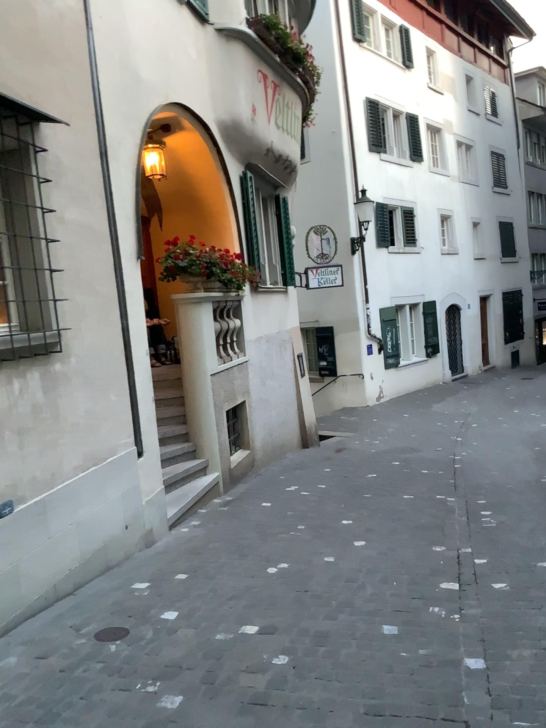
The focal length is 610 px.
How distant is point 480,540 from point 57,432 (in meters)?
3.22

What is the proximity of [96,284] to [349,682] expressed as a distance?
3.13 meters

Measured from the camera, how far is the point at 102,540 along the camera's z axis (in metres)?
4.30

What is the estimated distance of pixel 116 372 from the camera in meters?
4.72

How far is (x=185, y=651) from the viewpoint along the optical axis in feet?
9.82

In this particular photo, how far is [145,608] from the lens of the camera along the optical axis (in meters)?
3.53

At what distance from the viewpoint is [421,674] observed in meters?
2.73

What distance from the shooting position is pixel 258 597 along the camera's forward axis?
366 centimetres

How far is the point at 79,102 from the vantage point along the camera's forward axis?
429 cm

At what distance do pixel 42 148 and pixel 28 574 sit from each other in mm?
2628

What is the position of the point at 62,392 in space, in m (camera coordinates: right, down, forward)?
(-1.35, 0.24, 3.91)

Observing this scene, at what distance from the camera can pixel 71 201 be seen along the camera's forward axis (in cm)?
419

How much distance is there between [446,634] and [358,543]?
161 cm

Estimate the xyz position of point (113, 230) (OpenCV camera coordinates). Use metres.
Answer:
(-1.25, -0.99, 4.79)

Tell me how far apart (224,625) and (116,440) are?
1.82 m

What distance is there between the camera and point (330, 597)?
363 centimetres

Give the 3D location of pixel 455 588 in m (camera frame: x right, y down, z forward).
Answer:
(1.13, 1.43, 3.73)

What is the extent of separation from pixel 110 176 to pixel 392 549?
3589mm
